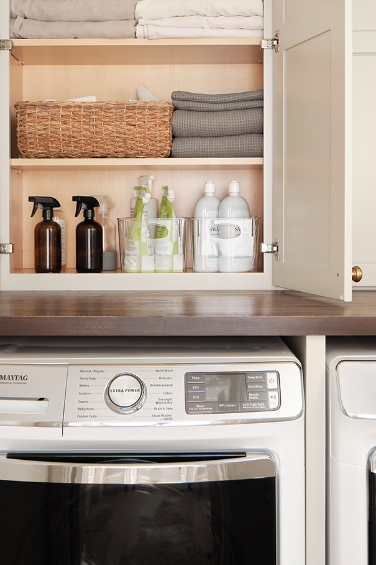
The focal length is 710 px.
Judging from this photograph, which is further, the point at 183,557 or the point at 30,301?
the point at 30,301

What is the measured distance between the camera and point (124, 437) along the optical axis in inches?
47.4

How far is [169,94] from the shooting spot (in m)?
2.20

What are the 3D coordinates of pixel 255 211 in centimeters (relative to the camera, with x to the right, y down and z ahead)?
(21, -21, 220)

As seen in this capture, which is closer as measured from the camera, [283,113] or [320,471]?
[320,471]

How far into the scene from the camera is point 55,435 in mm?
1201

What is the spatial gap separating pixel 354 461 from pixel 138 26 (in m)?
1.34

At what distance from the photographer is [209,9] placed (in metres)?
1.99

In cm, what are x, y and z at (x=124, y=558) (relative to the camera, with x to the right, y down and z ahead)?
(-11, 48, 118)

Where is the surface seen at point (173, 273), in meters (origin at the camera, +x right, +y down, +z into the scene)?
(-0.04, -0.02, 1.95)

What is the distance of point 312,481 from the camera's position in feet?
4.25

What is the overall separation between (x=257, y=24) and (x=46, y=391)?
4.10ft

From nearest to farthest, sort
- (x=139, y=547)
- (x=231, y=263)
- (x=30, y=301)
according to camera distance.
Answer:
(x=139, y=547) < (x=30, y=301) < (x=231, y=263)

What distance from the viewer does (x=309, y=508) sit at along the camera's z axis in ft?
4.26

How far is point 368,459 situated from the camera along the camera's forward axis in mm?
1242

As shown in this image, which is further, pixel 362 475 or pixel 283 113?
pixel 283 113

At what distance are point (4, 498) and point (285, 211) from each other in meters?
1.04

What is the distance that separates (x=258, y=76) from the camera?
7.25ft

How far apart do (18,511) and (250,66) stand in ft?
5.06

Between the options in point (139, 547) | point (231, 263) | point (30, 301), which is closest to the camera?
point (139, 547)

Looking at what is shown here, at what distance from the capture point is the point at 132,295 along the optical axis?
180 centimetres

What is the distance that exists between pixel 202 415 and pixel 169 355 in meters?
0.14

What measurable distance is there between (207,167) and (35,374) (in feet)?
3.57
